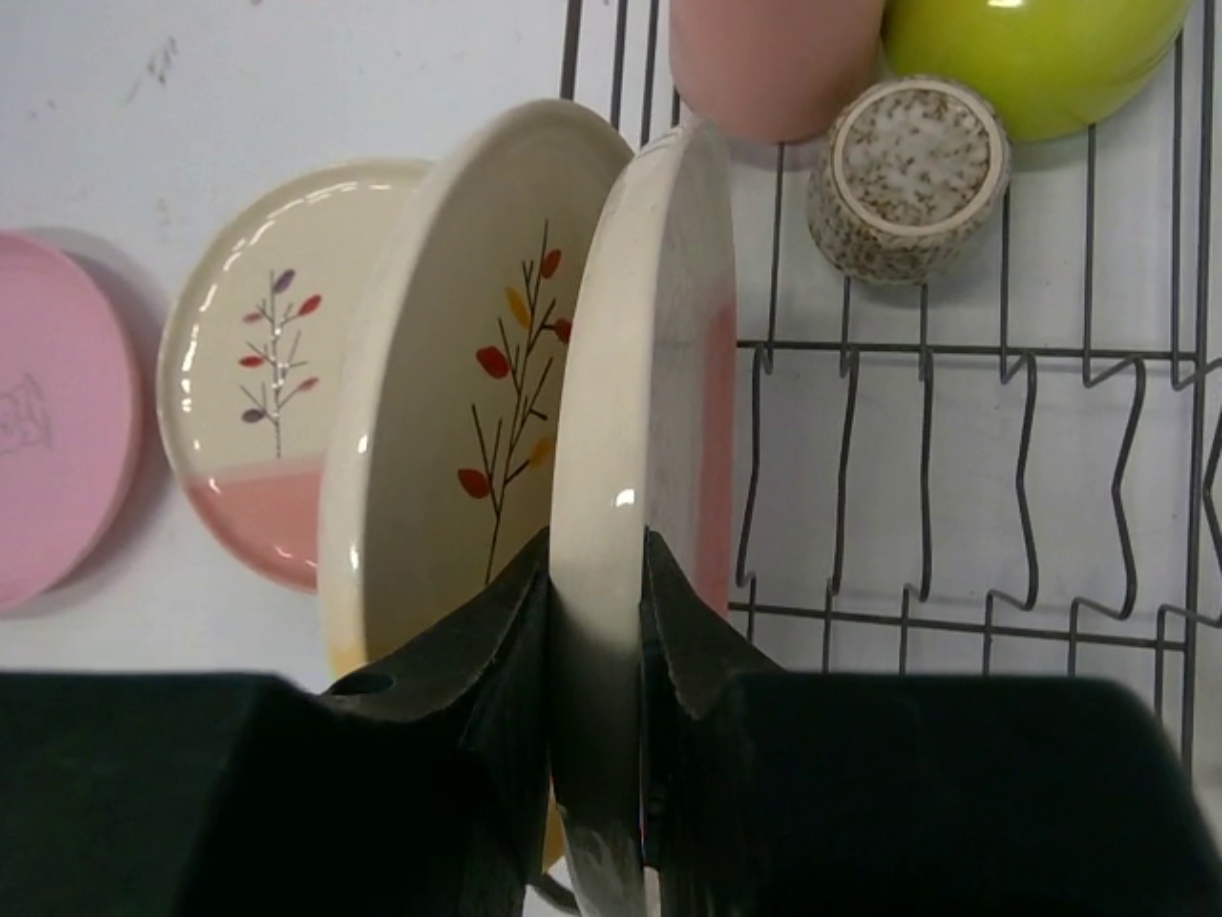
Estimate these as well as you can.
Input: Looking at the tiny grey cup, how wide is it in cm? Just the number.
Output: 6.4
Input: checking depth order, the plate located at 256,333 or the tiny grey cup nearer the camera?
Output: tiny grey cup
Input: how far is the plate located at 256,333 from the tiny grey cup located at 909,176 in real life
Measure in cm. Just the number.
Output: 30.7
